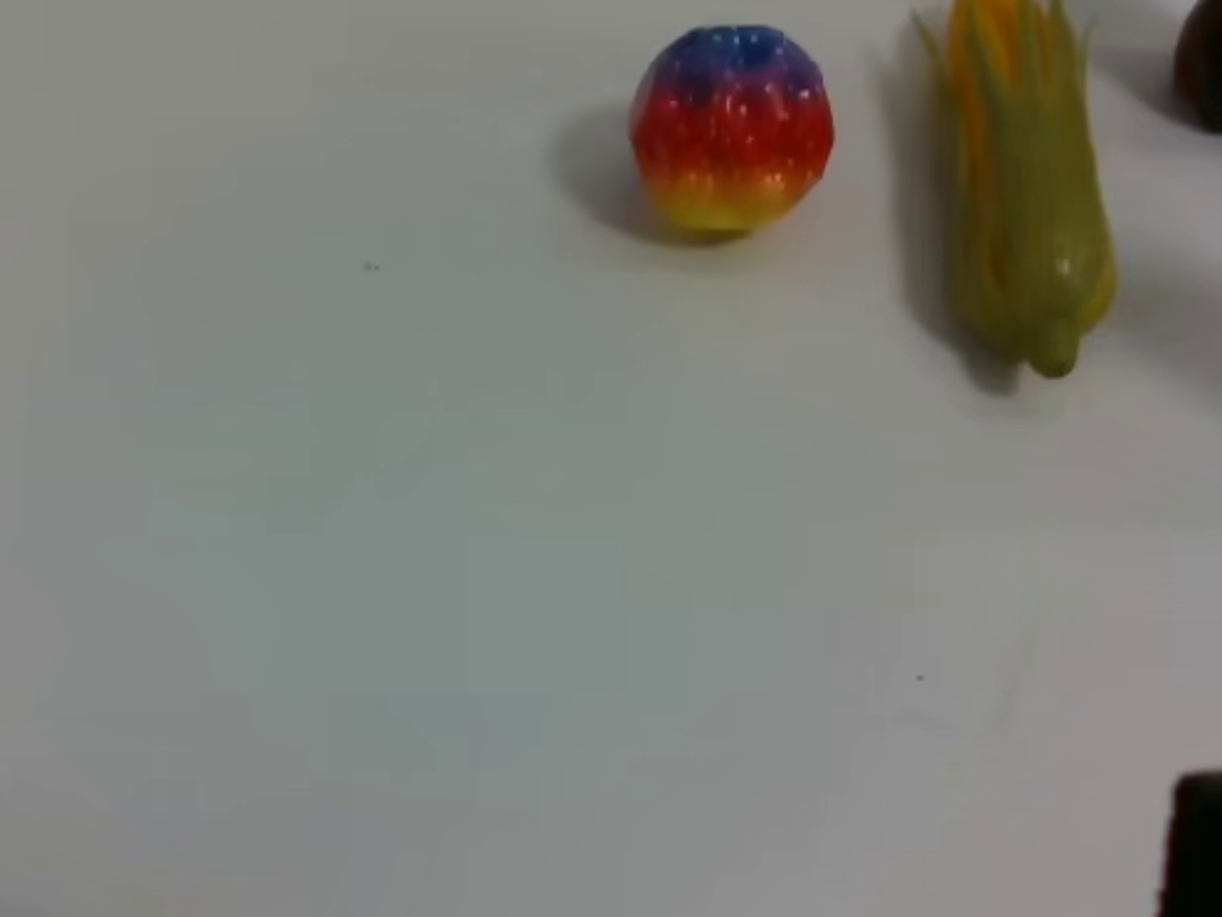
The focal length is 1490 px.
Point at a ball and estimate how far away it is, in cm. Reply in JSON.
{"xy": [732, 131], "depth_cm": 49.0}
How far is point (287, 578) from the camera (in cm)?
42.7
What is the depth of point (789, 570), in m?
0.43
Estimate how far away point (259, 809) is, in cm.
38.0
